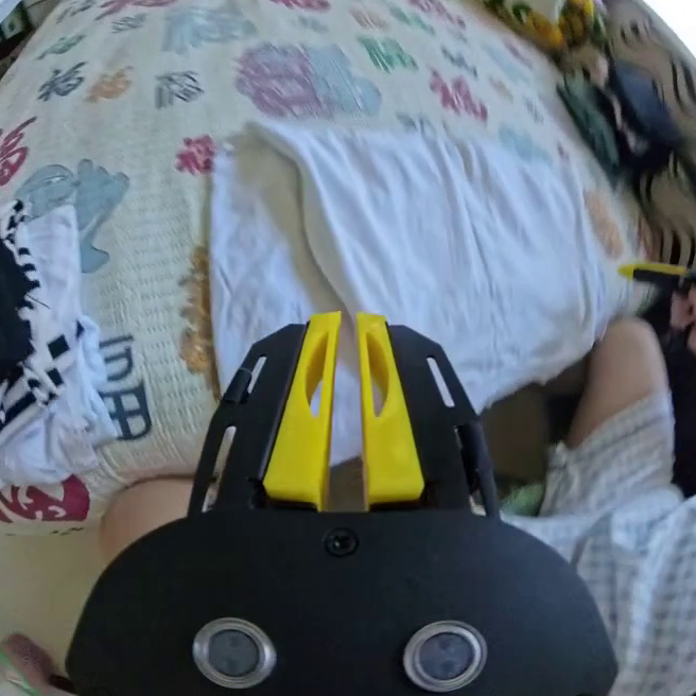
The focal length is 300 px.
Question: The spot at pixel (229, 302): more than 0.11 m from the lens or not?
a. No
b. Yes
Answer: b

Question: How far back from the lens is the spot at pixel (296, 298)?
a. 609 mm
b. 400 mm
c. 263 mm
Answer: c

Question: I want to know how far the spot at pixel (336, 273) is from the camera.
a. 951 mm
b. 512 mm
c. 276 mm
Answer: c

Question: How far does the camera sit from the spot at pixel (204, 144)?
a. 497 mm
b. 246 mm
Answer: b

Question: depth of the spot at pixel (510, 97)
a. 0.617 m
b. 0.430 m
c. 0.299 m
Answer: b

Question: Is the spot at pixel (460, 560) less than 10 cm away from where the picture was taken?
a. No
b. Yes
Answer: b

